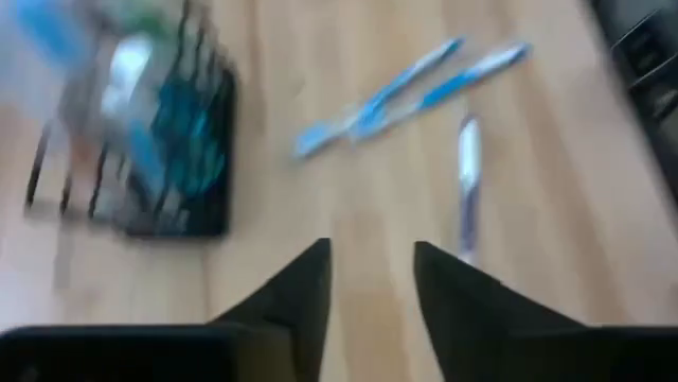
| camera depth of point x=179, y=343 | 0.035 meters |
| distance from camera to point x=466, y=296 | 0.071 meters |
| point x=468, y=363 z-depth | 0.071 meters |
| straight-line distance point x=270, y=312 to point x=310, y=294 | 0.012 meters |
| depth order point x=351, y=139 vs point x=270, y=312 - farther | point x=351, y=139 |
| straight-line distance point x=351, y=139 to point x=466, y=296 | 0.257 meters |
